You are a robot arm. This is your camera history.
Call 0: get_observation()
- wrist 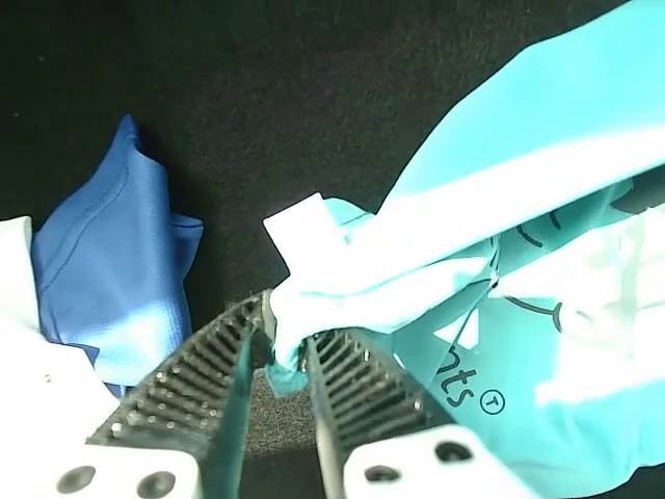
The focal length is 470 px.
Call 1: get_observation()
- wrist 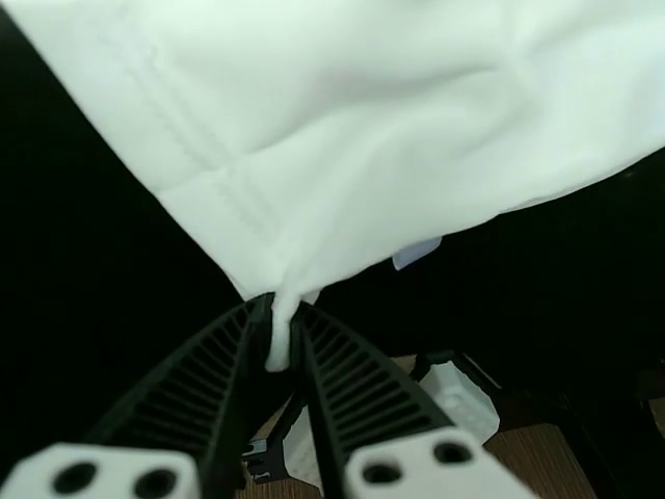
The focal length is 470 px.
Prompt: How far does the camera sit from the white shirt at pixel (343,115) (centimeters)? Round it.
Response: 13 cm

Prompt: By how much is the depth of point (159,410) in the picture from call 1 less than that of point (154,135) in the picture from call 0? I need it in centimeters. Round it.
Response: 11 cm

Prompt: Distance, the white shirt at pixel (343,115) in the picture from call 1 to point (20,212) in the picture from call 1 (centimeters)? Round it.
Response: 10 cm

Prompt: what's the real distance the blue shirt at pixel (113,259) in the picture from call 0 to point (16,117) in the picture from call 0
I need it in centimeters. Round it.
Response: 8 cm

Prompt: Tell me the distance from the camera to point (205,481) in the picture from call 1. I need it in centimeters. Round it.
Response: 7 cm

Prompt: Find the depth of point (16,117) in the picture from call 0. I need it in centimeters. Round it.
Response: 21 cm

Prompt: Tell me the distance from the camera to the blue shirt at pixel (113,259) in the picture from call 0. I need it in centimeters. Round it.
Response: 20 cm

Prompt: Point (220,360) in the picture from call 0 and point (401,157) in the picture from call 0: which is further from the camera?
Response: point (401,157) in the picture from call 0

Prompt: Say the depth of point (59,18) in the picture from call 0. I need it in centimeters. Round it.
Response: 20 cm

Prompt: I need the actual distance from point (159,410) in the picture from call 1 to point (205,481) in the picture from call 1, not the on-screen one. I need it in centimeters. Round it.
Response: 2 cm

